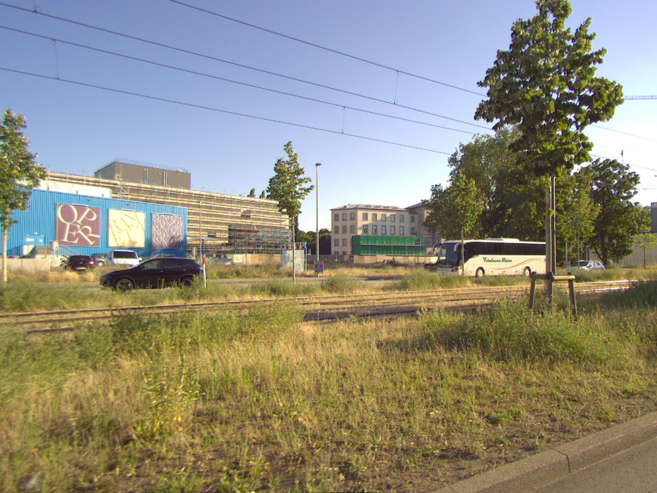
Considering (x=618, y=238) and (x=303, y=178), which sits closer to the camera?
(x=303, y=178)

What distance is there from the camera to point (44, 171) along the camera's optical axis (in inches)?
558

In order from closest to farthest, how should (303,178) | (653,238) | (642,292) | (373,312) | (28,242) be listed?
(373,312), (642,292), (303,178), (28,242), (653,238)

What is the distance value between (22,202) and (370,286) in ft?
42.4

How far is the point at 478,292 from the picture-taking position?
14.7 metres

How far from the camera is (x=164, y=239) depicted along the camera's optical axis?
5495 centimetres

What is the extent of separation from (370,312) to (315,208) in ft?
75.8

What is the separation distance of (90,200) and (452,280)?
44.6 metres

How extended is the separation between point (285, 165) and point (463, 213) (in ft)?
34.6

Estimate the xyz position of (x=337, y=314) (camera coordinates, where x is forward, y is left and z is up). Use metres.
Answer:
(9.17, -0.21, -1.49)

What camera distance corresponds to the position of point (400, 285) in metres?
18.4

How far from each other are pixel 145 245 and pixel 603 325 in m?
54.0

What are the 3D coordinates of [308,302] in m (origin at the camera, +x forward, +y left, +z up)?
(11.90, 0.59, -1.57)

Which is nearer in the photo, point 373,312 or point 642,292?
point 373,312

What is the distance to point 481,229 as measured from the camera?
191ft

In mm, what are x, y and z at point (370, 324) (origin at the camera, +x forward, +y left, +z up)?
(8131, -858, -1517)

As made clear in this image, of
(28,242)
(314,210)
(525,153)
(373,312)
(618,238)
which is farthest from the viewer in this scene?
(618,238)

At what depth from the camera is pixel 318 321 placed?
28.2 feet

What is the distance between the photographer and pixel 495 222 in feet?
184

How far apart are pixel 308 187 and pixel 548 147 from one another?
11.8 meters

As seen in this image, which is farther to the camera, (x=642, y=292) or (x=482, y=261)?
(x=482, y=261)

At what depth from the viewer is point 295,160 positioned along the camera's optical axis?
57.5ft

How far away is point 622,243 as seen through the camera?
56.4 metres
